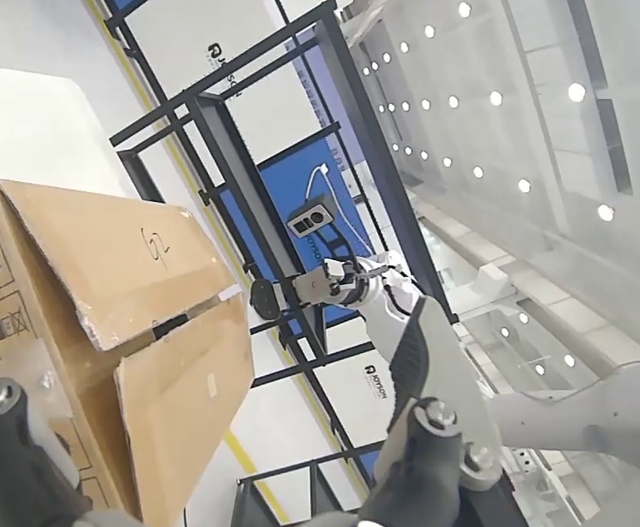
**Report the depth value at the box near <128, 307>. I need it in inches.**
9.5 in.

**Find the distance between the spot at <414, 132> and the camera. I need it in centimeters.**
709.3 cm.

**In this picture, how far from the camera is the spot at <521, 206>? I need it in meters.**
6.666 m.

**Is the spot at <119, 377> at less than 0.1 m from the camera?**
No.

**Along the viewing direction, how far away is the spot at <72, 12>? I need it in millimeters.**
2177 mm.

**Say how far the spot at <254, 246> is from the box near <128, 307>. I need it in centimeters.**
310.4 cm.

